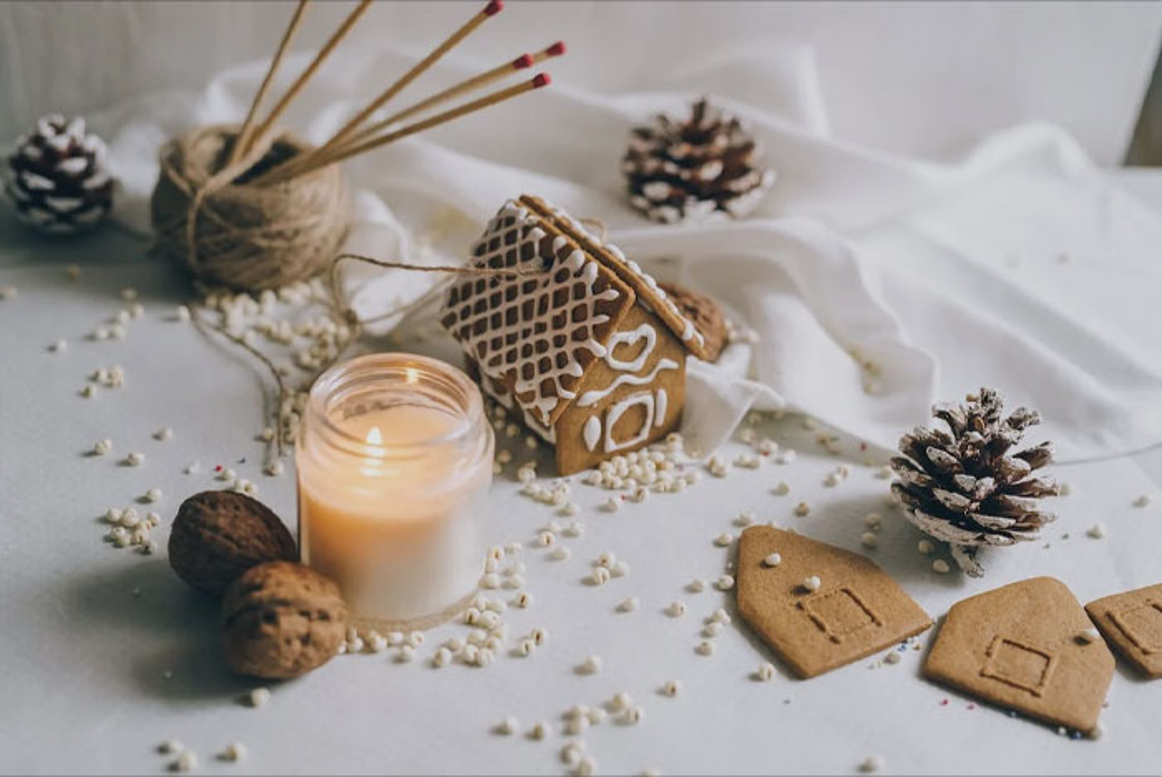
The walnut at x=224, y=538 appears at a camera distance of 60.3 cm.
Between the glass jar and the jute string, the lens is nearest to the glass jar.
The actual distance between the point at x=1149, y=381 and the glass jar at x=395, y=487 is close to 31.8 cm.
